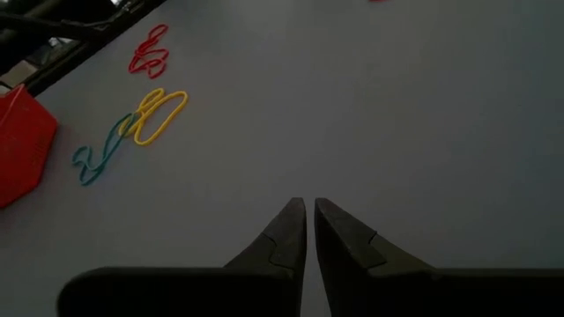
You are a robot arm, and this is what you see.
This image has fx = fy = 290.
<question>Operator question: is the red basket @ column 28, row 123 to the gripper's left in this view? Answer yes or no.</question>
<answer>Yes</answer>
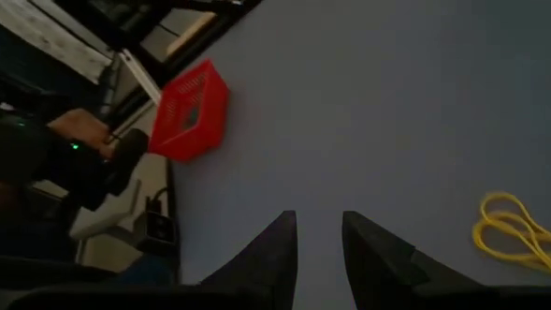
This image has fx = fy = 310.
<question>Operator question: is the red basket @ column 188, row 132 to the gripper's left in this view? Answer yes or no.</question>
<answer>Yes</answer>
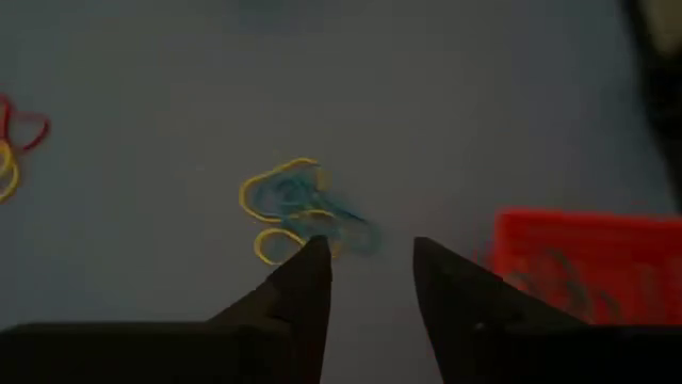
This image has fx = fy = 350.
<question>Operator question: is the red basket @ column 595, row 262 to the gripper's left in this view? Answer yes or no.</question>
<answer>No</answer>
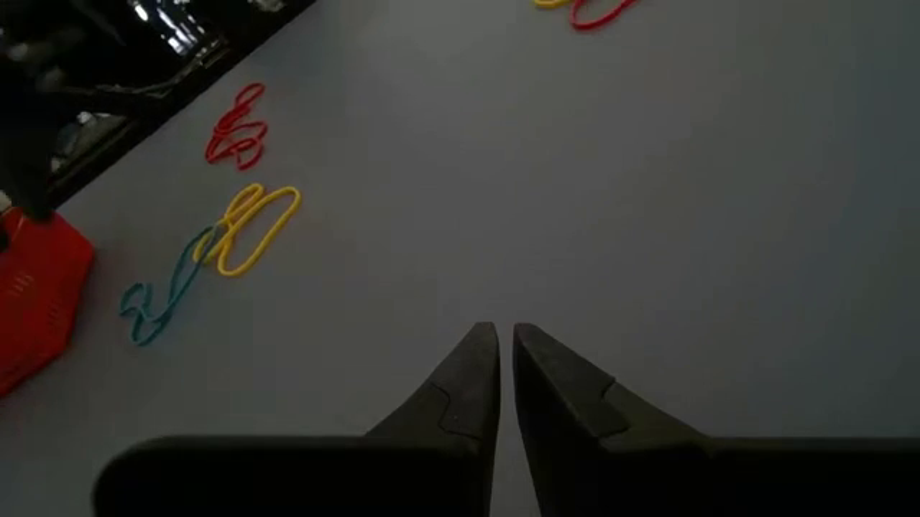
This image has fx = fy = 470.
<question>Operator question: is the red basket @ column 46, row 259 to the gripper's left in this view? Answer yes or no.</question>
<answer>Yes</answer>
